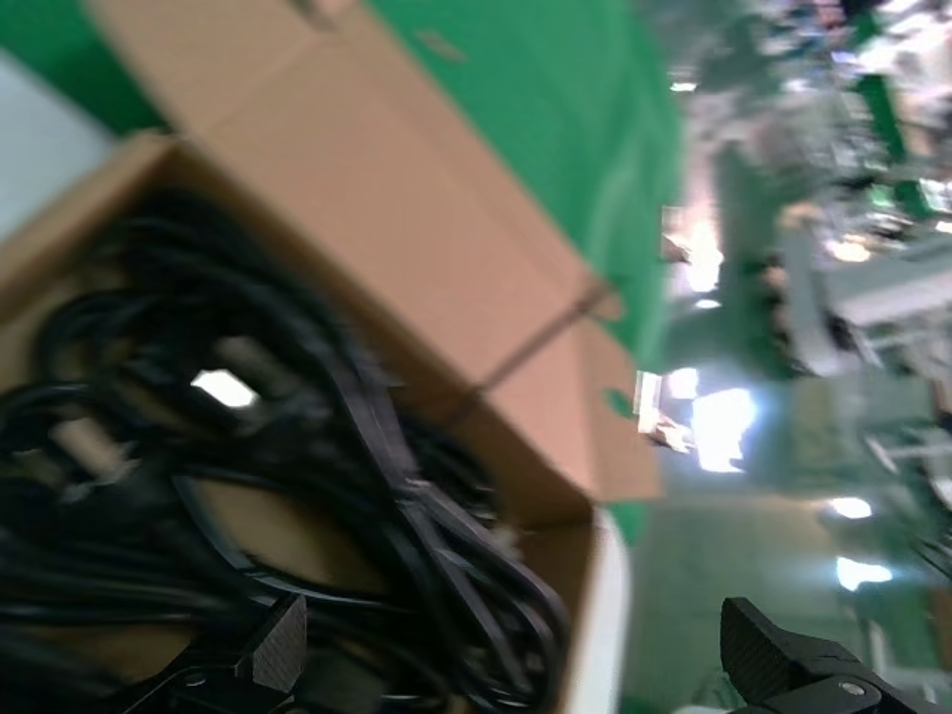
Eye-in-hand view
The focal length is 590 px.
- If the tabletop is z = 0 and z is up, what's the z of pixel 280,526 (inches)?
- 0.0 in
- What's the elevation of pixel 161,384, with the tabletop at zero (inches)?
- 0.6 in
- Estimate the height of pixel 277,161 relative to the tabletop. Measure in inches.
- 1.8 in
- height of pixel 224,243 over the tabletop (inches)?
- 1.6 in
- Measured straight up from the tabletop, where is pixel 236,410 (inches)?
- 2.0 in
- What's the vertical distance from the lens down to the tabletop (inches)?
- 8.9 in
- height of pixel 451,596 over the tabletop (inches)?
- 2.6 in
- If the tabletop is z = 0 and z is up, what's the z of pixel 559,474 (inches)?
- 2.3 in
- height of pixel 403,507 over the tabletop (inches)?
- 2.6 in
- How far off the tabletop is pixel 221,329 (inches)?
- 1.6 in
